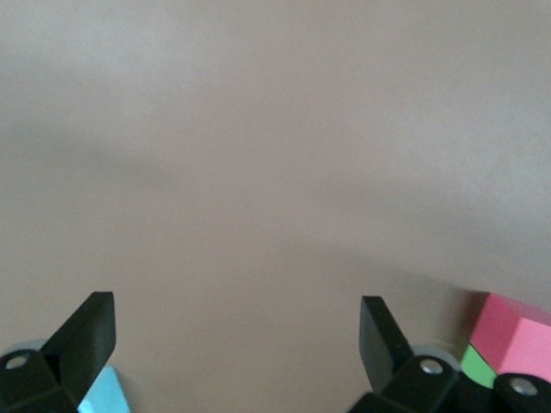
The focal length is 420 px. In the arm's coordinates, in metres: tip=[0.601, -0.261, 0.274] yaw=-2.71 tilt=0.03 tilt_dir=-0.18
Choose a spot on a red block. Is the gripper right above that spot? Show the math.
Red block: pixel (524, 338)
Where the gripper would land: (261, 199)
Error right in the image ≈ 0.237 m
Error up in the image ≈ -0.120 m
Image right, in the arm's axes = (cos(yaw), sin(yaw)) = (cos(-2.71), sin(-2.71)) = (-0.908, -0.418)
Image up, in the arm's axes = (-sin(yaw), cos(yaw)) = (0.418, -0.908)
Move = error right × image right + error up × image up = 0.237 × (-0.908, -0.418) + (-0.120) × (0.418, -0.908) = (-0.265, 0.010) m
Goal = tip + move = (0.601, -0.261) + (-0.265, 0.010) = (0.336, -0.251) m
Distance to move = √((-0.265)² + 0.010²) = 0.265 m
Lined up (within 0.02 m)? 0.265 ≥ 0.02, so no
